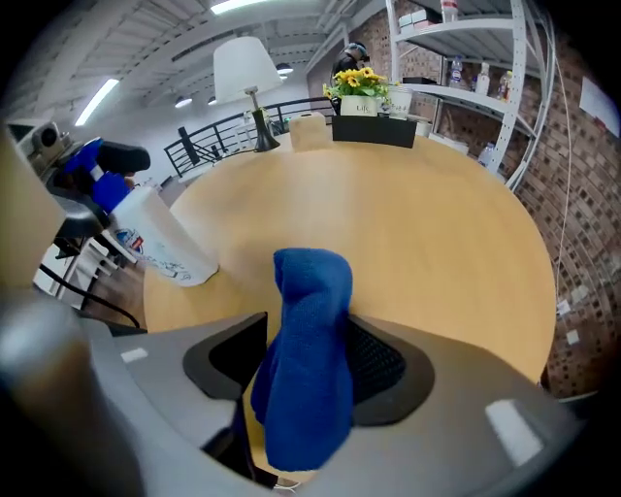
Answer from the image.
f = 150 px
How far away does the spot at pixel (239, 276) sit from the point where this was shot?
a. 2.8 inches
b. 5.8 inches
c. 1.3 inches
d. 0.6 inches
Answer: b
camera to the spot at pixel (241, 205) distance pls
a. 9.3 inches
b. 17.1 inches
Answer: a
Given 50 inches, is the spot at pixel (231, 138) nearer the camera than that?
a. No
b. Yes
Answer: a
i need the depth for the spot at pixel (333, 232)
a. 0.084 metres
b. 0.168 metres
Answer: b
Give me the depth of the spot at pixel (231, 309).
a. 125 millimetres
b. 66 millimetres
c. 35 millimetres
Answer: a
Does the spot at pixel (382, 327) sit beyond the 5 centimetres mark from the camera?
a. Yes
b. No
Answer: a
